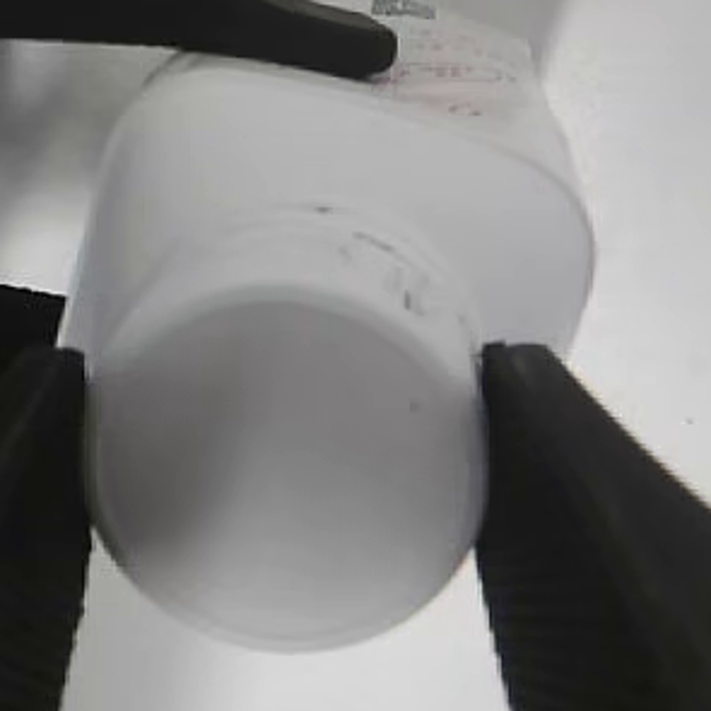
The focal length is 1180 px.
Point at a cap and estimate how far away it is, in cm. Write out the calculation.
Position in the image: (283, 463)
Opposite edges: (285, 213), (285, 649)
Size in pixels = 649 - 213 = 436 px
Physical size ~ 4.0 cm
Depth = focal length * physical size / size in pixels = 1180 * 4.0 / 436 = 10.8 cm
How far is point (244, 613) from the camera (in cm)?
10.8
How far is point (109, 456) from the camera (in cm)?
10.4
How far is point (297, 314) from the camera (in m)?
0.099
